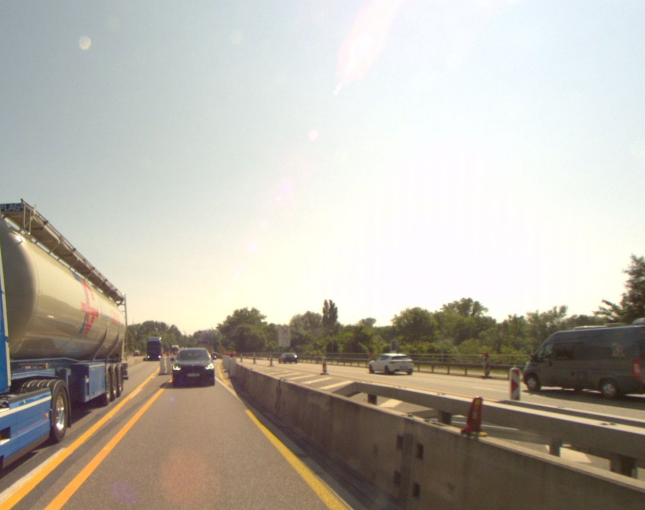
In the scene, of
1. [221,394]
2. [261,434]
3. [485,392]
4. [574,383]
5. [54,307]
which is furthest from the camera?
[485,392]

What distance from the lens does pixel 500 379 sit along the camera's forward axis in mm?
29041

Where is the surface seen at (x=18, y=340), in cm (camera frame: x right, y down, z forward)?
(-432, 112, 587)

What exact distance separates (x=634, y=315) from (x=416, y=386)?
1132 cm

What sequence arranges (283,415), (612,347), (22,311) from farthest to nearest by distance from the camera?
(612,347), (283,415), (22,311)

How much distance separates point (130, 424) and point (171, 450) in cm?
295

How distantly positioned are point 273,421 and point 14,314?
600cm

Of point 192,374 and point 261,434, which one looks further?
point 192,374

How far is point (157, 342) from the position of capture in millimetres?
73181

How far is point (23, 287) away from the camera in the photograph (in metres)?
5.98

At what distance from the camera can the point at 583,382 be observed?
19053 mm

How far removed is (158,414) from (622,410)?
13690 millimetres

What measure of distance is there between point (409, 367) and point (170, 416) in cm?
2349

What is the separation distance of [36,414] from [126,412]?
5.97 meters

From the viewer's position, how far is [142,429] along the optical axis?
29.3ft

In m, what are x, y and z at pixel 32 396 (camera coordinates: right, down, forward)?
(-4.64, 2.17, 6.51)

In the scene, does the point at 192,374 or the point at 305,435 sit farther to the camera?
the point at 192,374

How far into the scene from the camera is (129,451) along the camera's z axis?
6.84 meters

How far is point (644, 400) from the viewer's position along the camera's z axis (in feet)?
55.3

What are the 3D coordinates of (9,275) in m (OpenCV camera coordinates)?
(-4.37, 0.17, 5.89)

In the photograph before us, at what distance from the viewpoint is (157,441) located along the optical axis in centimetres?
766

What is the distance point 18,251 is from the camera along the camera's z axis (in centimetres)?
620
